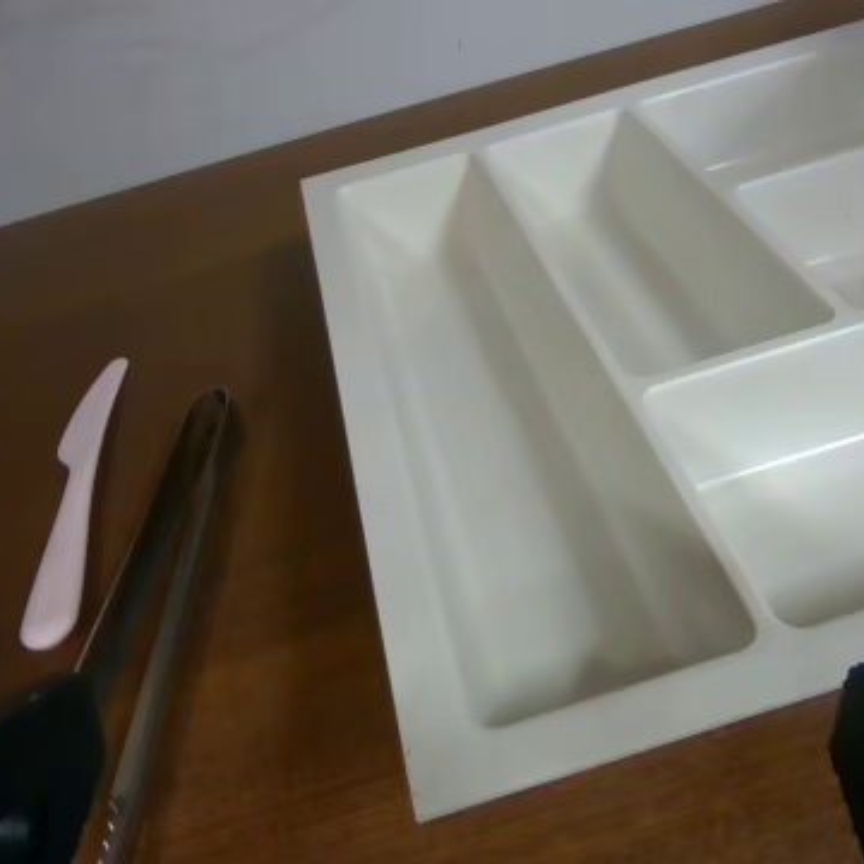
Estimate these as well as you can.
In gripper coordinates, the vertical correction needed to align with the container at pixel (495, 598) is 4 in down.
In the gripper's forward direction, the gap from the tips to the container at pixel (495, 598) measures 6 in.
